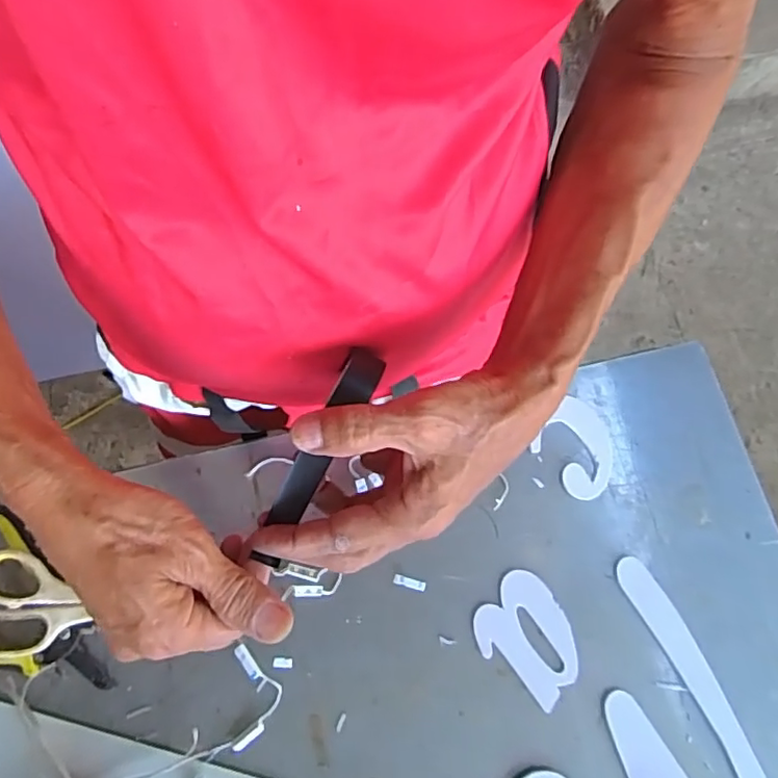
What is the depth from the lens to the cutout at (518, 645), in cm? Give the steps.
Edges: (483, 604), (572, 683)
Physical size across the view ≈ 9.4 cm
Size in pixels = sqrt((572 - 483)^2 + (683 - 604)^2) = 119 px
Focal length ≈ 610 px
Depth = focal length * physical size / size in pixels = 610 * 9.4 / 119 = 48.2 cm
